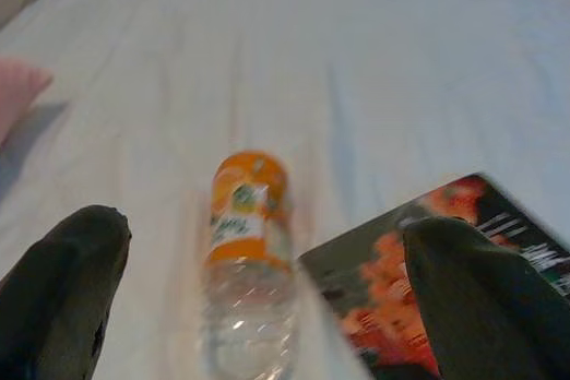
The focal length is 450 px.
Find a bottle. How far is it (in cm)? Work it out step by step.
Location: (248, 277)
Edges: (207, 301), (293, 299)
Apparent size = sqrt((293 - 207)**2 + (301 - 299)**2) = 86 px
Real size ~ 5.7 cm
Distance from the camera = focal length * real size / apparent size = 450 * 5.7 / 86 = 29.8 cm
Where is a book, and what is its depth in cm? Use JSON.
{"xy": [357, 269], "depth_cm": 30.0}
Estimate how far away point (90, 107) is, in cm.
54.4
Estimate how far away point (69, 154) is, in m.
0.48
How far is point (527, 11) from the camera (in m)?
0.50
